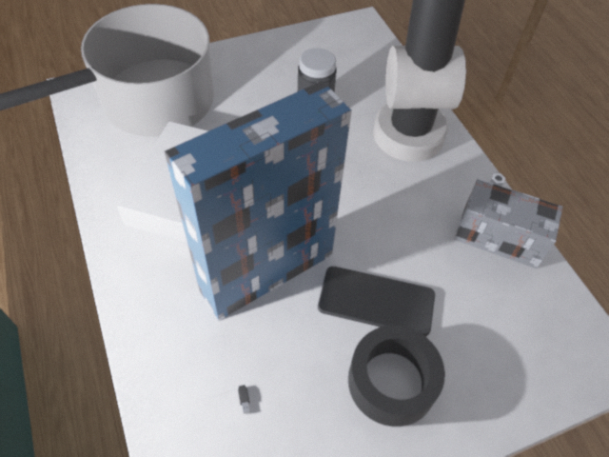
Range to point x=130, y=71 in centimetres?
103 cm

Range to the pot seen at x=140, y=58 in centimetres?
104 cm

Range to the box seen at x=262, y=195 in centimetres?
61 cm

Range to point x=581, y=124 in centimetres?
214 cm

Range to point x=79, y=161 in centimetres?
92 cm

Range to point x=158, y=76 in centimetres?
103 cm

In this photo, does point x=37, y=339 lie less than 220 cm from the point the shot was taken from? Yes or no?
Yes

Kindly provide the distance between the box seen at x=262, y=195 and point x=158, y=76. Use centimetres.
53 cm

